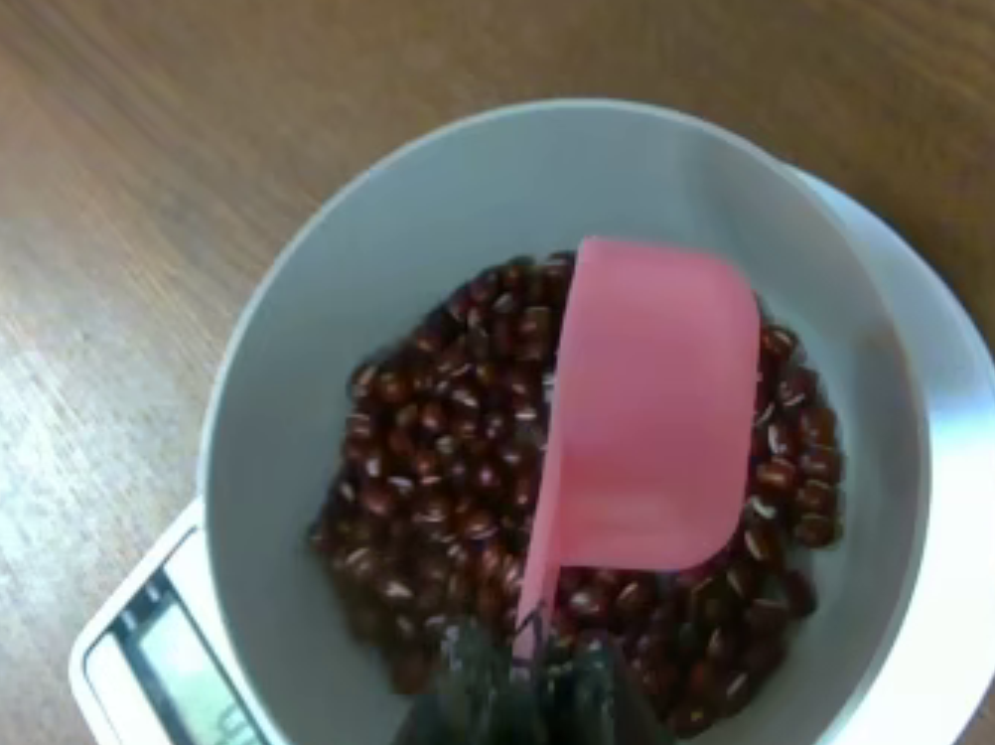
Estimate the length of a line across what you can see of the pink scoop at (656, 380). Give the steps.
Physical span ≈ 4.1 cm
Edges: (628, 568), (676, 253)
Apparent span = √((676 - 628)² + (568 - 253)²) = 319 px
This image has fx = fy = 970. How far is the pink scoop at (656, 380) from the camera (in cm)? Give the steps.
Distance from the camera = focal length · physical span / apparent span = 970 · 4.1 / 319 = 12.5 cm
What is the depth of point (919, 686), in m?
0.169
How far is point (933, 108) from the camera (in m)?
0.235
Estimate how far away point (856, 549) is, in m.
0.168
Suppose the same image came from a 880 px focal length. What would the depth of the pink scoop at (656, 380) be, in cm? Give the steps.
Distance from the camera = focal length · physical span / apparent span = 880 · 4.1 / 319 = 11.3 cm
